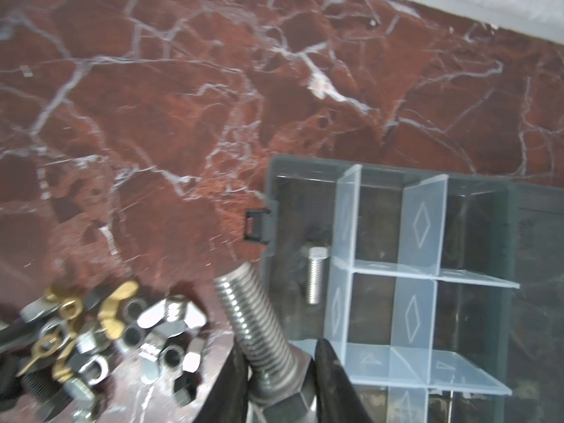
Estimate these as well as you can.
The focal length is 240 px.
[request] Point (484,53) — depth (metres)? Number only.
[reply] 0.24
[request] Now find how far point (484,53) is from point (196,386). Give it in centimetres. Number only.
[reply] 42
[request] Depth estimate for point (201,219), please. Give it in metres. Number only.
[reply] 0.23
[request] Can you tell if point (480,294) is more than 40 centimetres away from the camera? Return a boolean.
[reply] false
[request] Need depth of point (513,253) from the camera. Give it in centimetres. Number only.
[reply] 19
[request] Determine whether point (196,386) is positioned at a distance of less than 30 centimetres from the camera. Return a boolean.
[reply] true
